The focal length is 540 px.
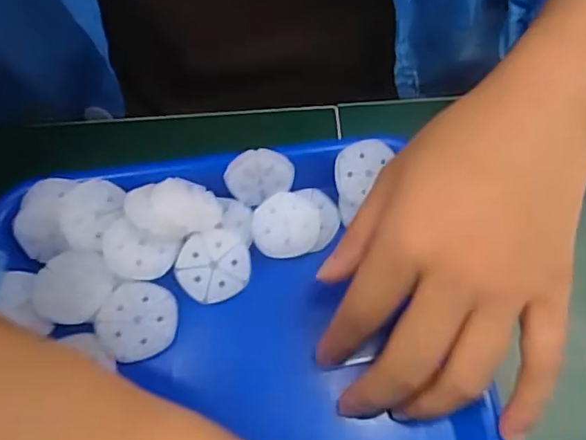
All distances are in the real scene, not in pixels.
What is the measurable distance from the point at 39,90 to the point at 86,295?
12.8 cm

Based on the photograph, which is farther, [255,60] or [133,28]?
[255,60]

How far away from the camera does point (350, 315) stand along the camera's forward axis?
248mm

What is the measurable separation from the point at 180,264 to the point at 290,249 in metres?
0.059

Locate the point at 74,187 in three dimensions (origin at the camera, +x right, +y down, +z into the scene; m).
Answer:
(-0.115, -0.019, 0.302)

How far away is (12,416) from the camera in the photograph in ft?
0.680

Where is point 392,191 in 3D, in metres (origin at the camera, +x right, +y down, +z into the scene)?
(0.045, -0.013, 0.242)

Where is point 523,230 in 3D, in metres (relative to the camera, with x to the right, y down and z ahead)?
(0.094, 0.004, 0.215)

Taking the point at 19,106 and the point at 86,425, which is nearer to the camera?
the point at 86,425

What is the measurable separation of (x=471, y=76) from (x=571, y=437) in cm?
23.0

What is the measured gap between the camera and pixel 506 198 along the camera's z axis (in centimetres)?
21.3

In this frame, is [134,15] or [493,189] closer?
[493,189]

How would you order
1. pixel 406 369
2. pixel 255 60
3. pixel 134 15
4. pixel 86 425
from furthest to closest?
pixel 255 60, pixel 134 15, pixel 406 369, pixel 86 425

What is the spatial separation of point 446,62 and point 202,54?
15.8 centimetres

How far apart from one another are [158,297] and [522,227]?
18.8 cm

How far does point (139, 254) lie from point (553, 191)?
0.208m

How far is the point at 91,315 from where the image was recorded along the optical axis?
29.6 centimetres

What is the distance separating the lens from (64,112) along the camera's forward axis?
0.357 meters

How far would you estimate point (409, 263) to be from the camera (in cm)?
22.7

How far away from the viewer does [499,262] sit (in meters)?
0.214

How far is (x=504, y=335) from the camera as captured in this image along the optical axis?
8.83 inches

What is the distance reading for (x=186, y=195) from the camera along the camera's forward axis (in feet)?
1.012

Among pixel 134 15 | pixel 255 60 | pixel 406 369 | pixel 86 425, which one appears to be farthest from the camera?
pixel 255 60
